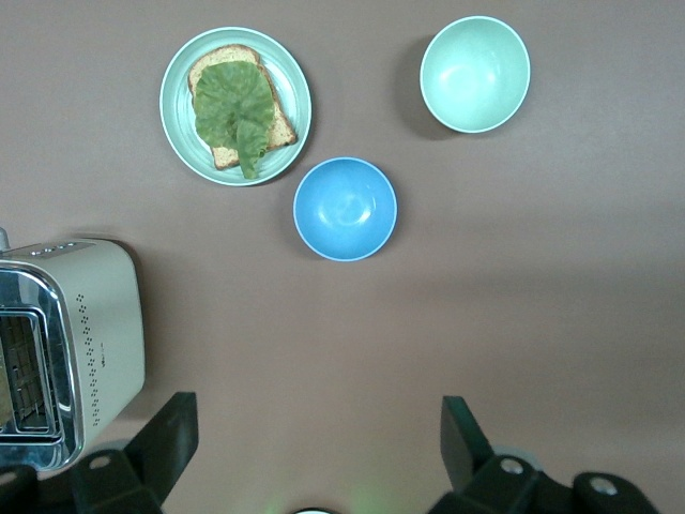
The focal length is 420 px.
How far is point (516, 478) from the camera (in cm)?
10.0
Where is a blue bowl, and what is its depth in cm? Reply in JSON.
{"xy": [346, 202], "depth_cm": 58.0}
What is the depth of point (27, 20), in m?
0.542
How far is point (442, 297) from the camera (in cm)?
61.7
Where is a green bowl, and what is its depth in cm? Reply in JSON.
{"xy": [476, 63], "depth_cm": 53.4}
